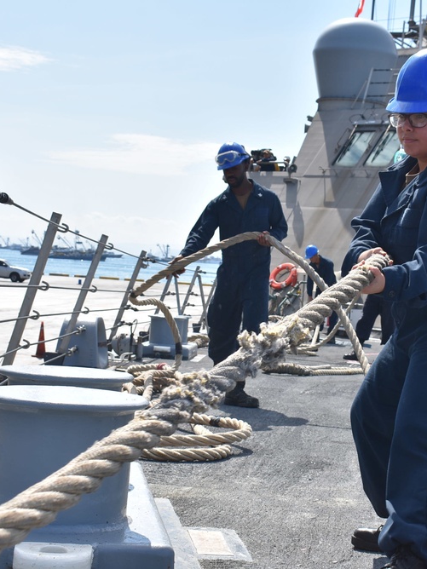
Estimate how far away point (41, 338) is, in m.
8.926
